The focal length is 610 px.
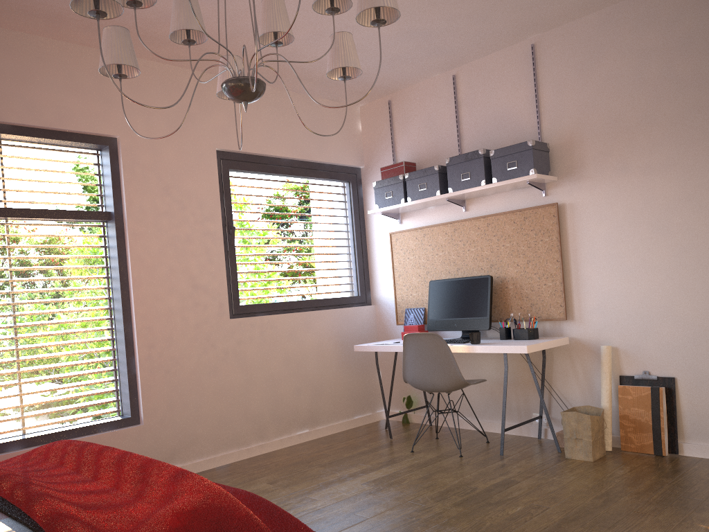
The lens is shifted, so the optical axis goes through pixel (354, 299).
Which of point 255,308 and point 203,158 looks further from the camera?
point 255,308

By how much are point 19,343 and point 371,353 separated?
2907 millimetres

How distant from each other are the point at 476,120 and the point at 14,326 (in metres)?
3.57

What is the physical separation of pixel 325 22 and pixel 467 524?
3096mm

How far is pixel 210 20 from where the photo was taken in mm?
3758

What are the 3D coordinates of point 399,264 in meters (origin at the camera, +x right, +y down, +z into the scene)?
(0.40, -0.31, 5.39)

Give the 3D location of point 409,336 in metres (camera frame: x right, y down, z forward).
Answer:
(0.39, 0.26, 4.31)

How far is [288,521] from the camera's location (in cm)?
188

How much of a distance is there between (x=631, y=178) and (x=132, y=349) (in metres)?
3.48

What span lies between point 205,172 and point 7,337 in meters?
1.74

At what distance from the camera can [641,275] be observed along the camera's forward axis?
397 cm

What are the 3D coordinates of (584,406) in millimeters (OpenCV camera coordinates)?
(1522, 706, 4065)

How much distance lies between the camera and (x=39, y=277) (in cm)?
387

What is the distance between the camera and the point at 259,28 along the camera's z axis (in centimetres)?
266

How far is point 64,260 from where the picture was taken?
3979mm

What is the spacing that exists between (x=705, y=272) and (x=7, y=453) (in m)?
4.26

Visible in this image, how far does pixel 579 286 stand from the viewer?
4272mm

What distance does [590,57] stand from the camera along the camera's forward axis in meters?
4.12

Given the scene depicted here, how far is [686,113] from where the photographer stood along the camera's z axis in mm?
3717

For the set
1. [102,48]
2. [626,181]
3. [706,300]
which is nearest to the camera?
[102,48]

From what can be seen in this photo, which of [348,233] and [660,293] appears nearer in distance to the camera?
[660,293]

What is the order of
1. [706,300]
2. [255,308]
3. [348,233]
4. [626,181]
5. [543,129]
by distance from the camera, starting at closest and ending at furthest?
1. [706,300]
2. [626,181]
3. [543,129]
4. [255,308]
5. [348,233]

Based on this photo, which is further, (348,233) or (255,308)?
(348,233)
